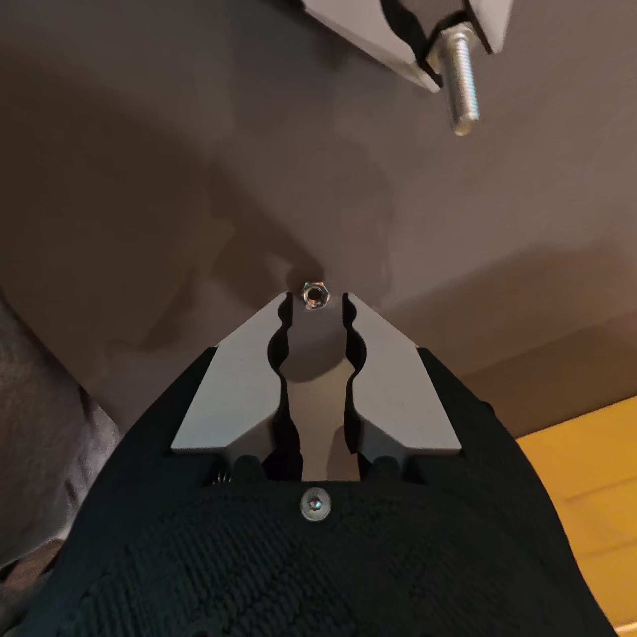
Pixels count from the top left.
<question>What distance is pixel (15, 40) from the camera at (cm)?</question>
<answer>12.6 centimetres</answer>
<question>Give the depth of pixel (169, 273) relative to the camera. I need it in cm.</question>
<answer>16.3 centimetres</answer>
<question>depth of pixel (9, 4)
I need it in cm.</question>
<answer>12.2 centimetres</answer>
<question>need distance pixel (15, 40) to pixel (579, 218)
I need it in cm.</question>
<answer>30.7 centimetres</answer>
<question>the camera and pixel (73, 477) less than 10 centimetres apart? (yes/no)</question>
<answer>no</answer>
